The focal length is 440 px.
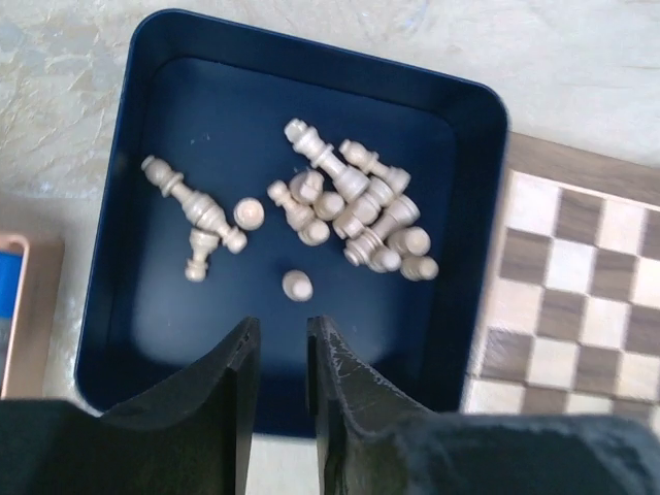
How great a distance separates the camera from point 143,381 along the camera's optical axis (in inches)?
9.46

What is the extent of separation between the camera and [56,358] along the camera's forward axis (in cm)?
23.5

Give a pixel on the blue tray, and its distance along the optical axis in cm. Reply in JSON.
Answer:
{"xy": [488, 217], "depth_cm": 22.7}

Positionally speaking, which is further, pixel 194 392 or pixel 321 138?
pixel 321 138

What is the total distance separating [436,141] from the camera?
0.900ft

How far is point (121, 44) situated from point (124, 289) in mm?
135

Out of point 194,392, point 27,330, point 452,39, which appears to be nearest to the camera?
point 194,392

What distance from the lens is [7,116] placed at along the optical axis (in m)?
0.23

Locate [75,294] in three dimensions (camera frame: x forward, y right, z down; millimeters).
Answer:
(237, -140, 26)

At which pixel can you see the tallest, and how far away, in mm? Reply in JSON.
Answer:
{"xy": [323, 157], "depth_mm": 246}

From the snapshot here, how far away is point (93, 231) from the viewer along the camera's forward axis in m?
0.24

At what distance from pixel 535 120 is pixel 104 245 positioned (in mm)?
266

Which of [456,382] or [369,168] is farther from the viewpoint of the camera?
[369,168]

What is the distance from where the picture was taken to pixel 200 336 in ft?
0.82

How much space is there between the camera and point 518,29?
28.7 cm

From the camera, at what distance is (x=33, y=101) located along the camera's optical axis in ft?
0.76

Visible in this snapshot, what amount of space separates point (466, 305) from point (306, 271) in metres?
0.09

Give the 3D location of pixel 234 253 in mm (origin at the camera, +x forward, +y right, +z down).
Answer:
(251, -55, 3)

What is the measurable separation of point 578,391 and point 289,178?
0.22 m
